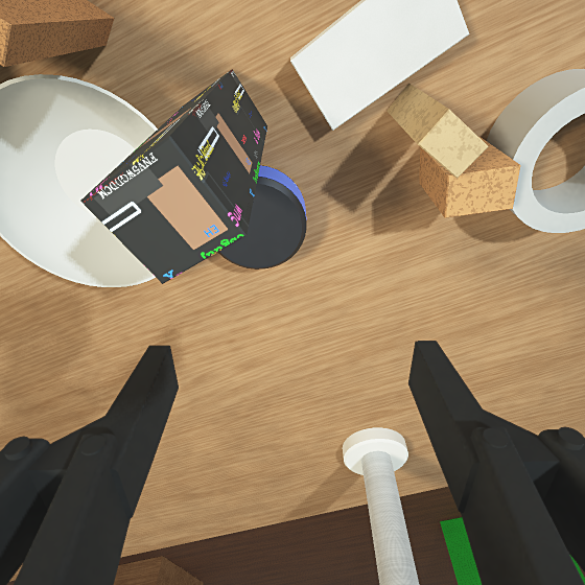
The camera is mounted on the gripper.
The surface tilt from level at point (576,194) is 90 deg.
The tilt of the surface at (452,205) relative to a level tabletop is 1 deg.
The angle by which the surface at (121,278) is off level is 63 deg.
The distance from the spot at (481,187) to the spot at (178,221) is 0.21 m.
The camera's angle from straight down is 36 deg.
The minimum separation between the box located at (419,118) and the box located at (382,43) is 0.01 m.
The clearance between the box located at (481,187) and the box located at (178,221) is 0.12 m.
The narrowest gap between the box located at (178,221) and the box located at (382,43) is 0.04 m.
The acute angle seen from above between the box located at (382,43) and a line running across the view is 35 deg.
